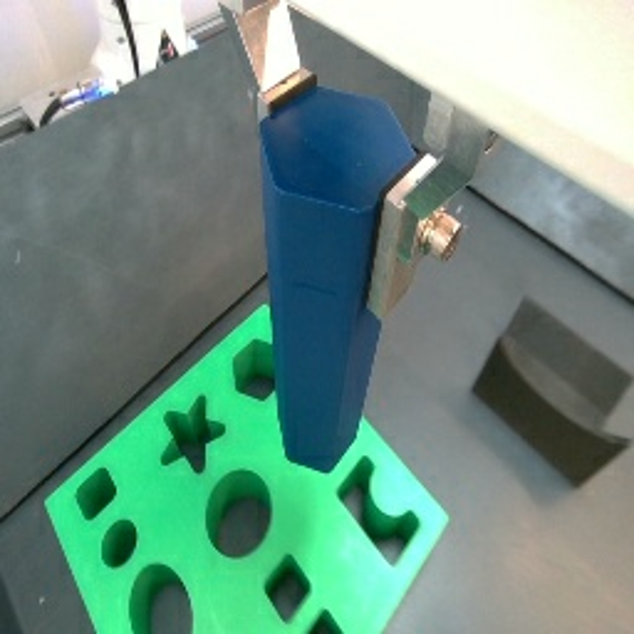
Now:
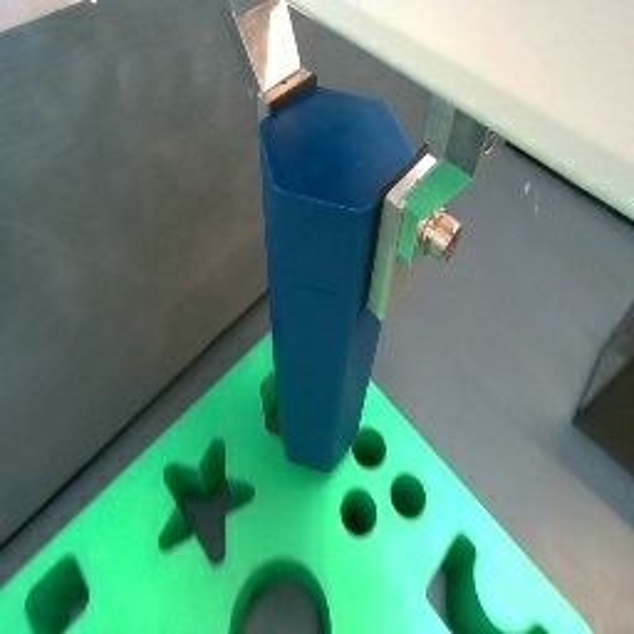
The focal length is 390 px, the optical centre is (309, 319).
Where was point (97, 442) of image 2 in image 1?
[117, 403]
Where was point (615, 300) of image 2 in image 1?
[519, 299]
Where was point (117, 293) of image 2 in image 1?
[132, 296]
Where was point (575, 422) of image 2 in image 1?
[474, 390]
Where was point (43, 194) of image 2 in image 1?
[81, 227]
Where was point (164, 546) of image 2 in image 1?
[164, 462]
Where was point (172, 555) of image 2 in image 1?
[169, 468]
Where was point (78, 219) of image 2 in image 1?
[104, 243]
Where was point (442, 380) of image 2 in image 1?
[375, 360]
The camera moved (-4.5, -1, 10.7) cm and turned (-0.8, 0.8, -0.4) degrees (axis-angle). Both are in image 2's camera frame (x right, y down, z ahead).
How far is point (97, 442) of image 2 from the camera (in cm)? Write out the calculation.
Same point in image 1: (117, 403)
Lens distortion: small, but non-square pixels can throw off triangulation
Depth by eye ≈ 28.2 cm
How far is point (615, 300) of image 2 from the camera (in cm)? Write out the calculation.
Same point in image 1: (519, 299)
Lens distortion: small
Corrected for the turn = (519, 299) rotated by (0.8, -0.8, 0.4) degrees = (512, 295)
Parallax in x = 512 − 615 = -103 px
Pixels from centre = 512 − 309 = 203 px
Depth = (focal length × move right − pixels from centre × move ahead) / parallax = (390 × (-4.5) − 203 × 10.7) / (-103) = (-1755 − 2172.1) / (-103) = -3927.1 / (-103) = 38.1 cm
